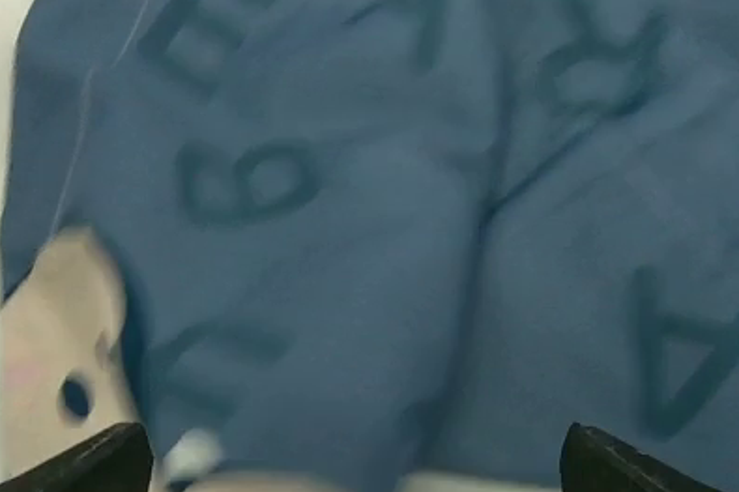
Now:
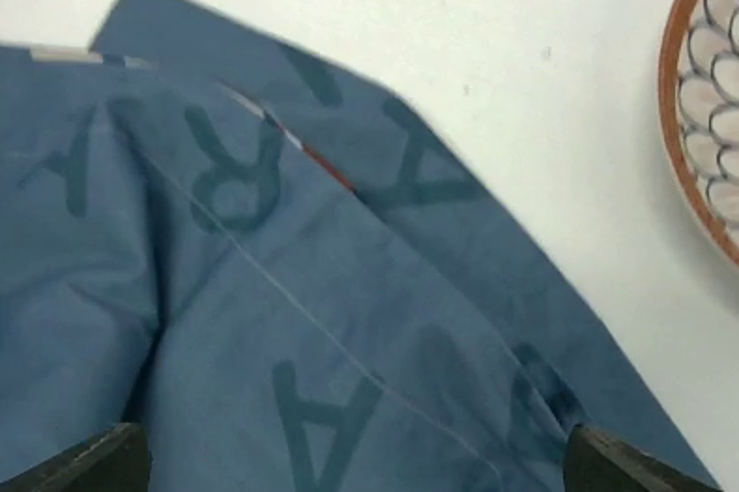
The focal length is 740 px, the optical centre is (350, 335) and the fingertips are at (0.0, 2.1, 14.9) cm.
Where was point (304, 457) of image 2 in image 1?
[655, 375]
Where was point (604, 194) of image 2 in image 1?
out of view
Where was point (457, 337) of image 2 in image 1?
out of view
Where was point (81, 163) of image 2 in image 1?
[424, 12]
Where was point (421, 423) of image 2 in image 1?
out of view
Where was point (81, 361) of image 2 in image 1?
[414, 229]
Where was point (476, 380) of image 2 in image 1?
out of view
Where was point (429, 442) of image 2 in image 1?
out of view
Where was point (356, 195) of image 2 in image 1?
out of view
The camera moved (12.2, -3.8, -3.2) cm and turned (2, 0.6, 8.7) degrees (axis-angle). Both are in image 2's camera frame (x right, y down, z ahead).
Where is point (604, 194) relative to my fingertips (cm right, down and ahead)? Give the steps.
Match in image 1: out of view, so can't triangulate
Depth by eye ≈ 31.6 cm
Right of the camera = (x - centre x) × depth / focal length = (604 - 350) × 31.6 / 740 = 10.8 cm
Down from the camera = (y - centre y) × depth / focal length = (194 - 335) × 31.6 / 740 = -6.0 cm
From the fingertips = (right, down, depth) - fingertips = (10.8, -6.0, 31.6) - (0.0, 2.1, 14.9) = (10.8, -8.1, 16.7) cm
Would closing now pinch that exact spot? no
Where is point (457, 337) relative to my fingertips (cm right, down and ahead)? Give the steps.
Match in image 1: out of view, so can't triangulate
Depth by eye ≈ 27.8 cm
Right of the camera = (x - centre x) × depth / focal length = (457 - 350) × 27.8 / 740 = 4.0 cm
Down from the camera = (y - centre y) × depth / focal length = (337 - 335) × 27.8 / 740 = 0.1 cm
From the fingertips = (right, down, depth) - fingertips = (4.0, 0.1, 27.8) - (0.0, 2.1, 14.9) = (4.0, -2.0, 12.9) cm
Would closing now pinch that exact spot? no
